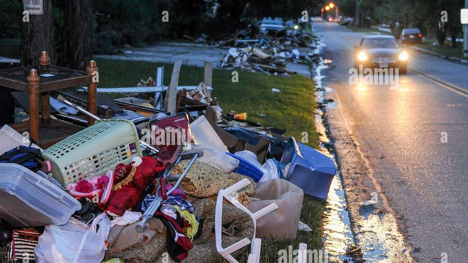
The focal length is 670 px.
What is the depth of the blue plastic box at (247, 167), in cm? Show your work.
Endpoints: (226, 154), (264, 173)
Real size ≈ 39.9 cm
Size in the image = √((264 − 226)² + (173 − 154)²) = 42 px
Depth = focal length × real size ÷ size in the image = 670 × 39.9 ÷ 42 = 636.5 cm
